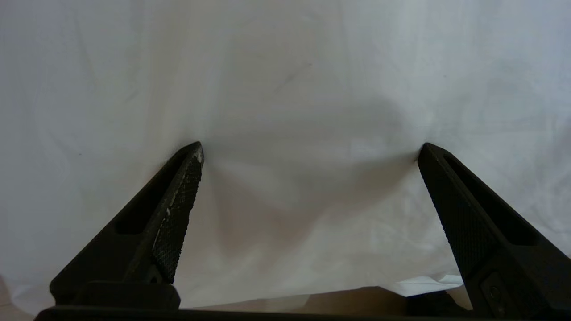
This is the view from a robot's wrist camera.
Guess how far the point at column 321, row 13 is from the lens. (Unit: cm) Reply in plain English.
Seen from the camera, the point at column 321, row 13 lies at a depth of 8.8cm.
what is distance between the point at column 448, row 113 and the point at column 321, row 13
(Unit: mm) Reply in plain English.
The segment joining the point at column 448, row 113 and the point at column 321, row 13 has a length of 62mm.
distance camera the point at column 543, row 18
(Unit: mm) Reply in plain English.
The point at column 543, row 18 is at a depth of 100mm.
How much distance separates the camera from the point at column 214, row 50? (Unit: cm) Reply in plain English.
The distance between the lens and the point at column 214, row 50 is 9.3cm.
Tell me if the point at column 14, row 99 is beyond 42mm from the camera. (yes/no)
Yes
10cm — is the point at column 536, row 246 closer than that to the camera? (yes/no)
Yes
